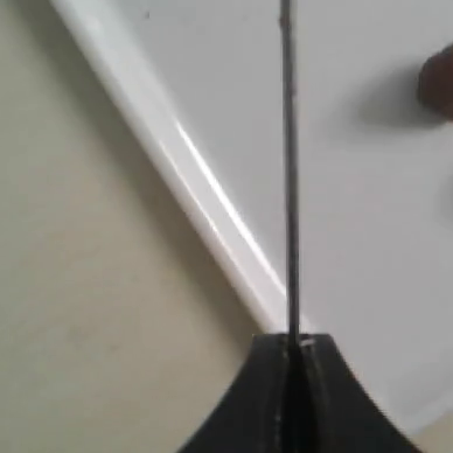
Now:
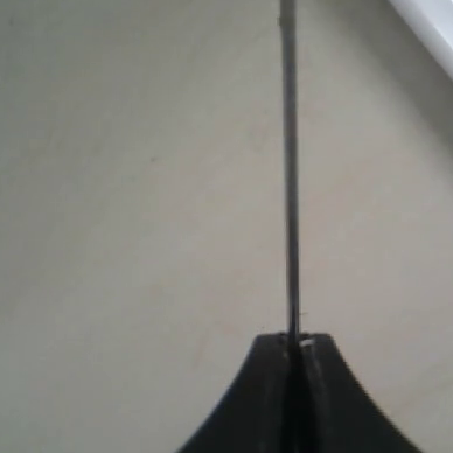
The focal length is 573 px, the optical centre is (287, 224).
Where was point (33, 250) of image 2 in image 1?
out of view
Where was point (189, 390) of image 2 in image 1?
out of view
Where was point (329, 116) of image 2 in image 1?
[157, 329]
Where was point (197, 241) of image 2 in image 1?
[9, 428]
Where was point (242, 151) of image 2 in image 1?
[69, 349]
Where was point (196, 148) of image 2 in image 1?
[22, 342]
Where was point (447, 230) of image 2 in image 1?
hidden
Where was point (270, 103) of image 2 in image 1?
[103, 311]
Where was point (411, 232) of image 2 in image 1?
hidden
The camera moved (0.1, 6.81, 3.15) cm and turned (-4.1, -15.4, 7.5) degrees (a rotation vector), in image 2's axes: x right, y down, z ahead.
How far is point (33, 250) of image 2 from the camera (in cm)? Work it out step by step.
In image 1: out of view, so can't triangulate
Depth ≈ 24.3 cm
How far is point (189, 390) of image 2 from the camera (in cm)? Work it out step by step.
In image 1: out of view, so can't triangulate
Depth ≈ 24.5 cm
